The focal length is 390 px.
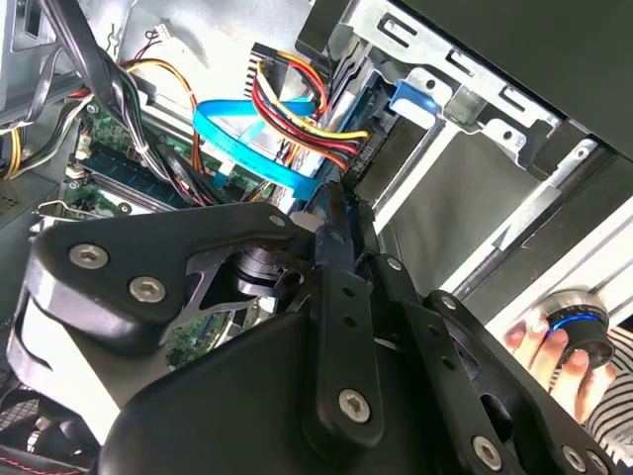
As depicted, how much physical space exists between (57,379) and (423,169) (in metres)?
0.137

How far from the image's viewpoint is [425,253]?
251 mm

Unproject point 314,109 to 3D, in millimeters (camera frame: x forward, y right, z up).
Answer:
(212, 0, 68)

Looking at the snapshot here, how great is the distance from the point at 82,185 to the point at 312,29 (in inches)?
10.99

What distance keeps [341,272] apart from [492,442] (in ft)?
0.156

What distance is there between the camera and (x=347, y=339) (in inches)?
3.03

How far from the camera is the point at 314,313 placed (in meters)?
0.085

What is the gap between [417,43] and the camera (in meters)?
0.121

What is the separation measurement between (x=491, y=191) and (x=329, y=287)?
0.496 feet

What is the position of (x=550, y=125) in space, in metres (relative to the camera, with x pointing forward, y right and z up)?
(0.134, 0.081, 0.038)

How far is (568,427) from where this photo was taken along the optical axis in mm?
86

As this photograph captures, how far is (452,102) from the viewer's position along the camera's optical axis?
0.488ft

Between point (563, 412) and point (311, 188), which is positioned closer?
point (563, 412)

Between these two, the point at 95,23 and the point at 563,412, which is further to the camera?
the point at 95,23

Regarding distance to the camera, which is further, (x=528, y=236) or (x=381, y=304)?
(x=528, y=236)

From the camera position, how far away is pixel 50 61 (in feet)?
0.671

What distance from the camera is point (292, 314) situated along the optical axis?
8.7 centimetres

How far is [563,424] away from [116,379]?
9.3 centimetres

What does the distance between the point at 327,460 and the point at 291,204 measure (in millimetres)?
124

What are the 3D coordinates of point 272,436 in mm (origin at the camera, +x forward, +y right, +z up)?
(60, -7, -31)

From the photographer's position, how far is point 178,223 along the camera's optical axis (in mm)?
89

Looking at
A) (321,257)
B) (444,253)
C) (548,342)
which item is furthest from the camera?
(548,342)

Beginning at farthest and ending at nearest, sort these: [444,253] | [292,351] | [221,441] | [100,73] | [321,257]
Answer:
1. [444,253]
2. [100,73]
3. [321,257]
4. [292,351]
5. [221,441]
